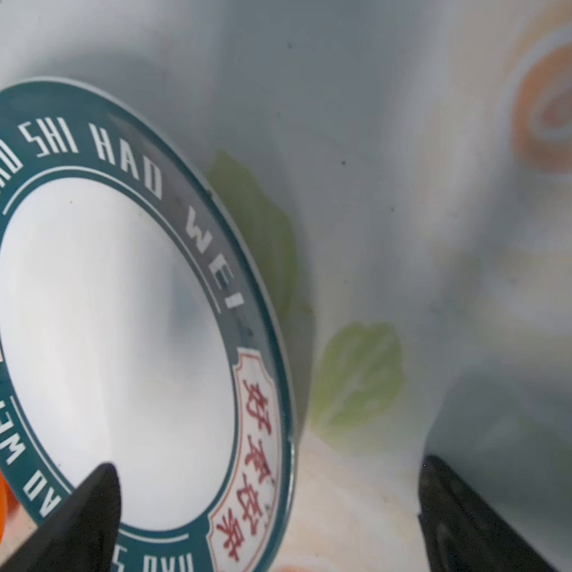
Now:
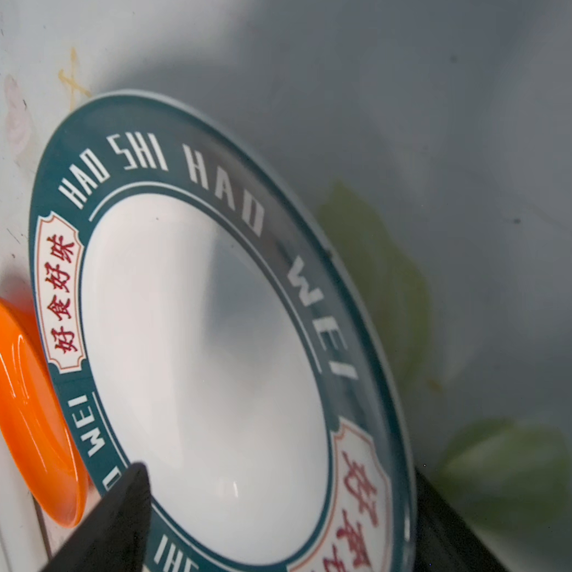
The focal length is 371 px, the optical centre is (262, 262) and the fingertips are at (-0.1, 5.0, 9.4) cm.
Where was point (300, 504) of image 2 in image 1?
[215, 447]
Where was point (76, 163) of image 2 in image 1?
out of view
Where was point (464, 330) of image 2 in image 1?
[321, 256]
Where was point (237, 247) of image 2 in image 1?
[143, 214]
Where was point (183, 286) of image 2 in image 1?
[97, 260]
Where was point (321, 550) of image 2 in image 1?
[235, 484]
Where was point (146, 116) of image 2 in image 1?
[54, 100]
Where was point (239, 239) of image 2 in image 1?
[144, 206]
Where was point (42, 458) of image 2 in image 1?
out of view
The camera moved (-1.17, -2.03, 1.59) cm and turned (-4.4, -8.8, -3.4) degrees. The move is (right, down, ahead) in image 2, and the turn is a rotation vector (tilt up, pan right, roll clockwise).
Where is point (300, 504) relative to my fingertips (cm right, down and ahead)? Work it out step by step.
Same point in image 1: (215, 447)
Lens distortion: small
Without the rotation = (215, 447) rotated by (4.4, 8.8, 3.4) degrees = (263, 410)
Disparity in y = 410 - 504 = -94 px
Pixels from centre = 410 - 262 = 148 px
Depth = (focal length · move down - pixels from centre · move ahead) / disparity = (371 · (-2.03) - 148 · 1.59) / (-94) = (-753.13 - 235.32) / (-94) = -988.45 / (-94) = 10.5 cm
Right of the camera ≈ 1.1 cm
Down from the camera ≈ 6.4 cm
From the fingertips = (right, down, depth) - fingertips = (1.1, 6.4, 10.5) - (-0.1, 5.0, 9.4) = (1.2, 1.4, 1.1) cm
Between the fingers? maybe
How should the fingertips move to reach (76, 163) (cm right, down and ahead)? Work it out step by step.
Same point in image 1: out of view, so can't triangulate
Depth ≈ 12.3 cm
Right of the camera ≈ -6.2 cm
Down from the camera ≈ -3.1 cm
From the fingertips = (right, down, depth) - fingertips = (-6.2, -3.1, 12.3) - (-0.1, 5.0, 9.4) = (-6.1, -8.1, 2.9) cm
Between the fingers? no
